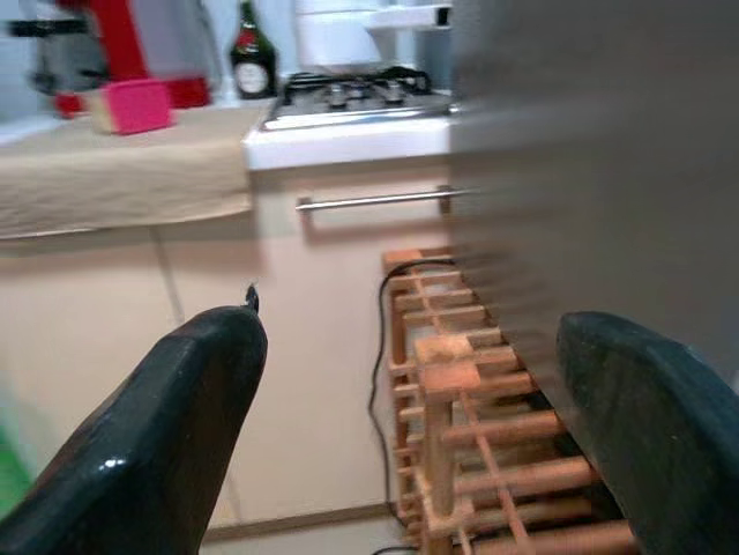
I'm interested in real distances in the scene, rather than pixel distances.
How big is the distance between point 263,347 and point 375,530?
980 mm

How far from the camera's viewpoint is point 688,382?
0.066m

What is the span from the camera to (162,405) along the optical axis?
0.203ft

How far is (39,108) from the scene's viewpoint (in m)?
0.987

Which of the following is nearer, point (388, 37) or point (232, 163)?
point (232, 163)

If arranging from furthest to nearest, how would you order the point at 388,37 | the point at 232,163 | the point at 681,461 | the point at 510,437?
the point at 388,37 → the point at 232,163 → the point at 510,437 → the point at 681,461

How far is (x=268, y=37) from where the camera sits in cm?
95.0

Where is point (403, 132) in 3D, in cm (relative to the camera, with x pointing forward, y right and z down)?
(57.2, 4.1, -18.0)

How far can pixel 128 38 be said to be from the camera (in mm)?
813

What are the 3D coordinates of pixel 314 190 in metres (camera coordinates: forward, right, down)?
(0.592, -0.070, -0.113)

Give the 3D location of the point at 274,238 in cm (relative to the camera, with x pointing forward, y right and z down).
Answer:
(61.3, -12.6, -5.3)

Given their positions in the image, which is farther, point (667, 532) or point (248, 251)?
point (248, 251)

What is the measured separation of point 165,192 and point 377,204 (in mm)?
255

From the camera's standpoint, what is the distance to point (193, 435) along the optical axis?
0.067 meters

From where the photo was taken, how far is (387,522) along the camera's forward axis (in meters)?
0.958

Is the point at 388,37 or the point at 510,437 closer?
the point at 510,437

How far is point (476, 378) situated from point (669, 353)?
0.345 meters

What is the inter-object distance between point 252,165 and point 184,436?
52.5 cm

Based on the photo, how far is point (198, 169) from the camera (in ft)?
1.763

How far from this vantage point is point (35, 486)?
0.055m

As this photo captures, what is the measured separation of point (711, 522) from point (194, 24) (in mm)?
999

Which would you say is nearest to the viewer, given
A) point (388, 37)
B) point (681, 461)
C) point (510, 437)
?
point (681, 461)

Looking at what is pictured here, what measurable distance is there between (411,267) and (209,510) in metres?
0.551
